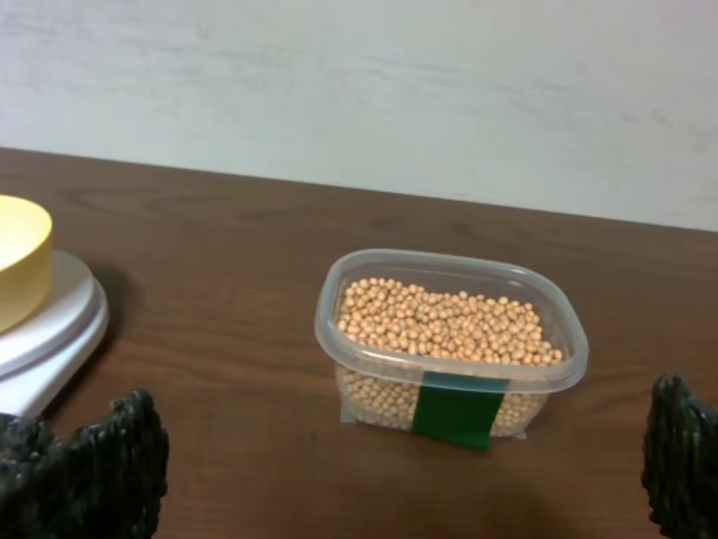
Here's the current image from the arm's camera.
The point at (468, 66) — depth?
541 mm
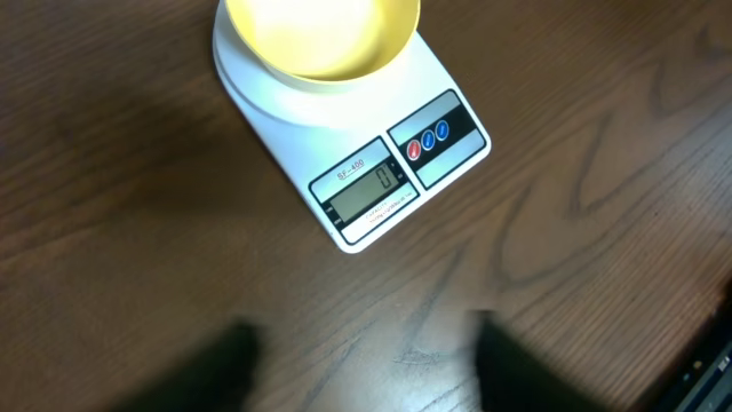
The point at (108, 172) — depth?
267 mm
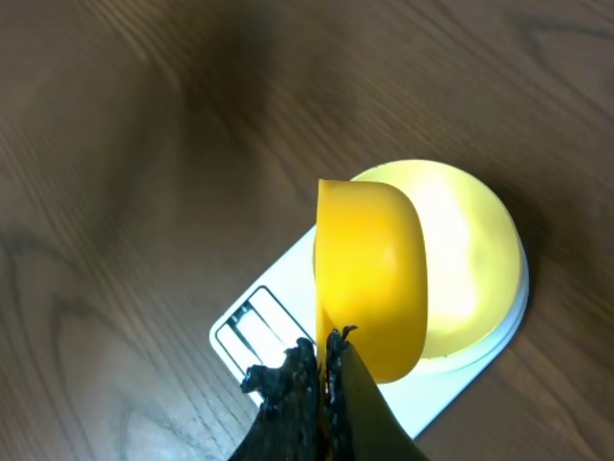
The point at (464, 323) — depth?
260 mm
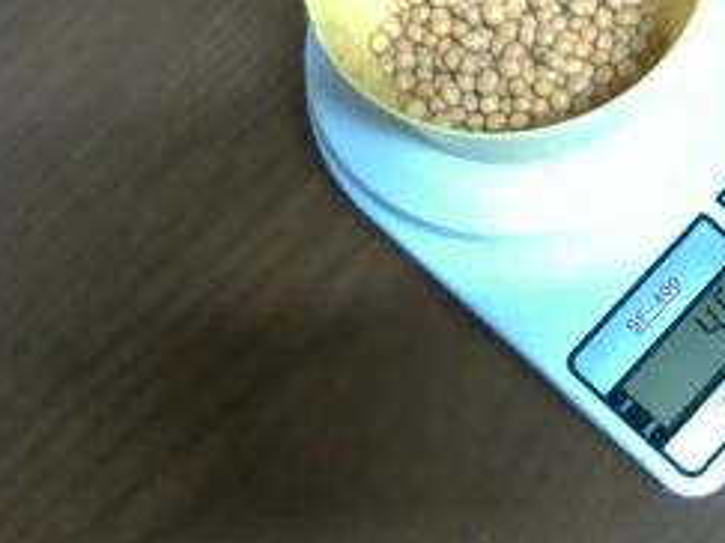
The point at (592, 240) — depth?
309 mm
